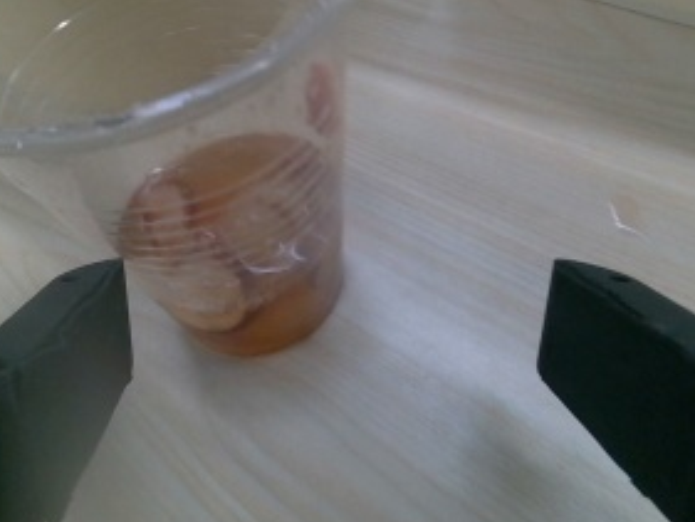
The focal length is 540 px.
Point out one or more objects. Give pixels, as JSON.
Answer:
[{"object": "cup", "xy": [174, 144]}]

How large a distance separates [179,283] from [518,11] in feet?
0.54

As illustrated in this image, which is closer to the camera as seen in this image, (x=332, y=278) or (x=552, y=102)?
(x=332, y=278)

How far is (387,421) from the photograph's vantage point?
0.13m

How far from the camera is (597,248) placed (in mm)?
154

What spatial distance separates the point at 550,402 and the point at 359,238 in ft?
0.22

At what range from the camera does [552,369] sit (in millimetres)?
98

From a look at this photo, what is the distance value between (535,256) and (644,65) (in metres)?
0.08

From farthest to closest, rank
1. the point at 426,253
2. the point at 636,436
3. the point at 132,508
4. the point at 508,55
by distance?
the point at 508,55 > the point at 426,253 > the point at 132,508 > the point at 636,436

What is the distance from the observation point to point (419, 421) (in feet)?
0.44

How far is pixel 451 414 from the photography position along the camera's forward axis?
5.30 inches

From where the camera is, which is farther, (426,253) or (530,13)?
(530,13)

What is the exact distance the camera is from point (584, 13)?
20.1 cm

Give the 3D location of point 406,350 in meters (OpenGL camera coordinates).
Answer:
(0.015, -0.023, -0.143)

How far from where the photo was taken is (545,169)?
169 millimetres

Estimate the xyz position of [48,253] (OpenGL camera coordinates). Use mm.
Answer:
(-99, 2, -168)

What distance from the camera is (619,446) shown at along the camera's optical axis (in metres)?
0.08
